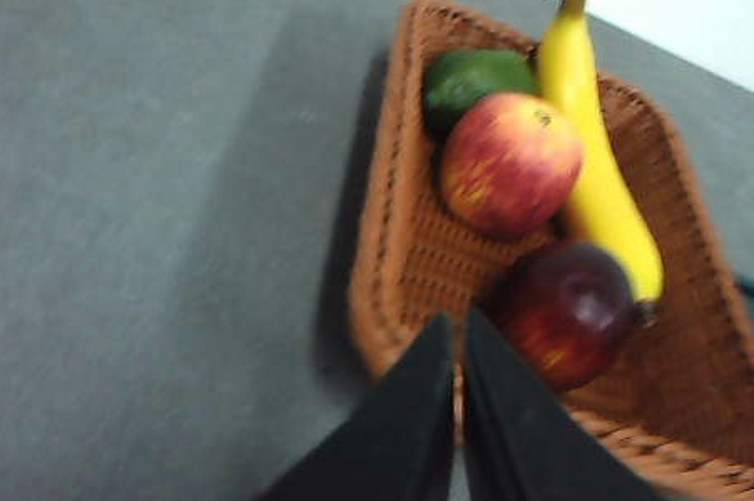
Query: Where would you grab the brown wicker basket @ (689, 409), its right or left side, to pull it in toward the middle of the image?
Result: left
Query: If the gripper must move away from the banana, should it shift right or left in this view?
Result: left
Query: If only the gripper can be moved, which way, right or left, should it go in the camera image to line up with the banana?
Result: right
